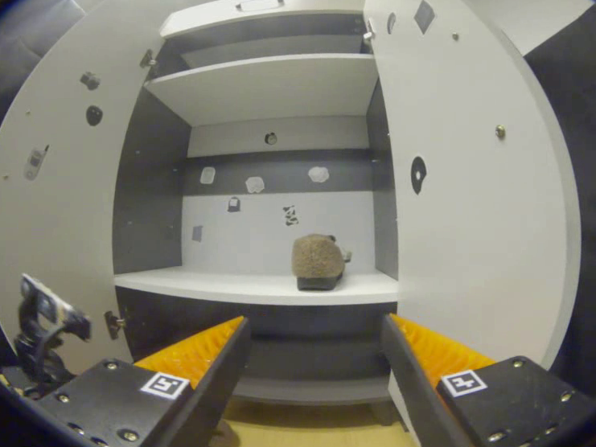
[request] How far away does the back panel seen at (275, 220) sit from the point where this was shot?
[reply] 61.1cm.
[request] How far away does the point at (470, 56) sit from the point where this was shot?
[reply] 10.6cm.
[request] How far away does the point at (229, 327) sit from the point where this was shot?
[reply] 13.0cm.
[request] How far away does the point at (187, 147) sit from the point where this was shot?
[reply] 63.3cm.
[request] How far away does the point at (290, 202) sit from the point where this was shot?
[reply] 60.9cm.
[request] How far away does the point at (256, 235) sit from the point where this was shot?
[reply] 61.3cm.
